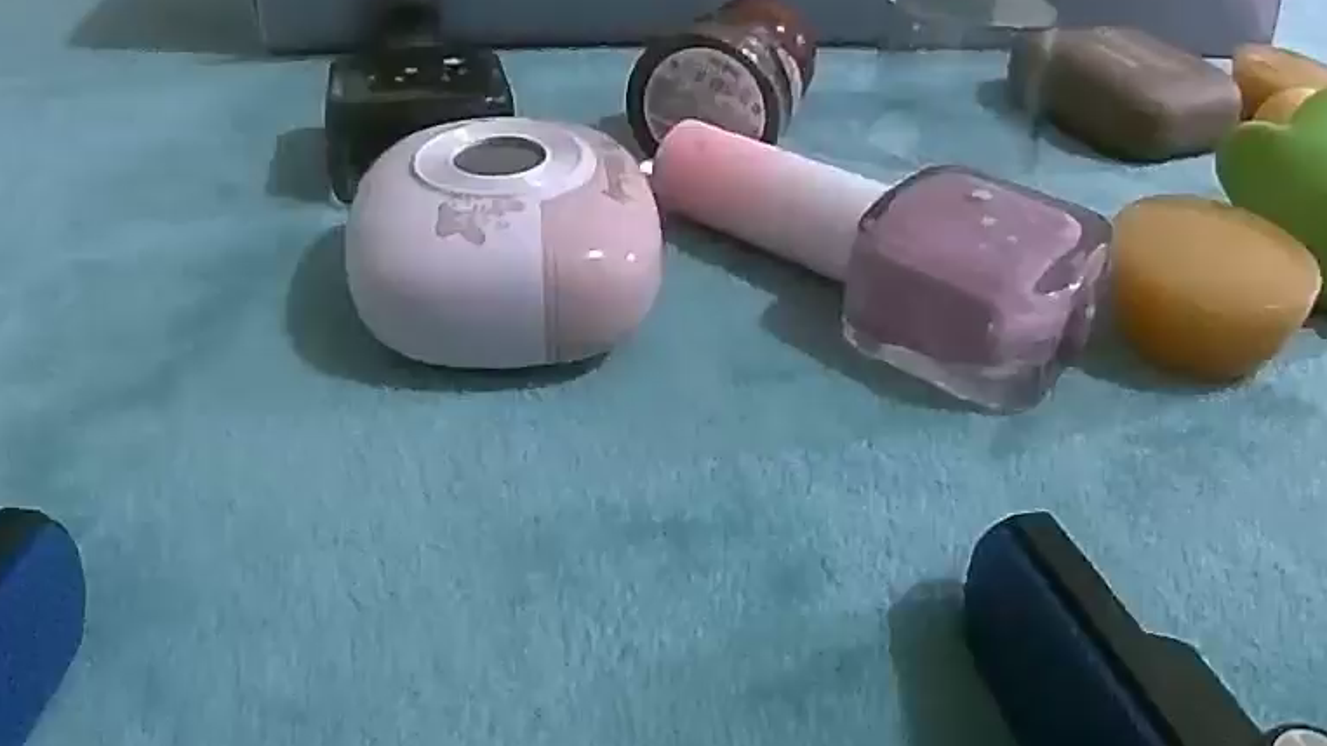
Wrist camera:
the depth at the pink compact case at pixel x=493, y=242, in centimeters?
14.1 centimeters.
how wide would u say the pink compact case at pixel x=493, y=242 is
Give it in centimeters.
4.4 centimeters.
